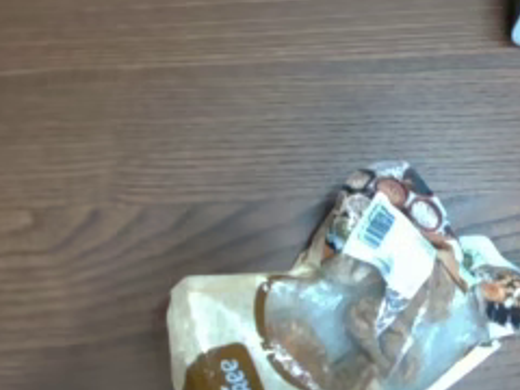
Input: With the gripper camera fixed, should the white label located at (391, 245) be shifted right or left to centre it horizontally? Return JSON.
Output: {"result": "left"}
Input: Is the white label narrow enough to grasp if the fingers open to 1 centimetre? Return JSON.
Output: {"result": false}
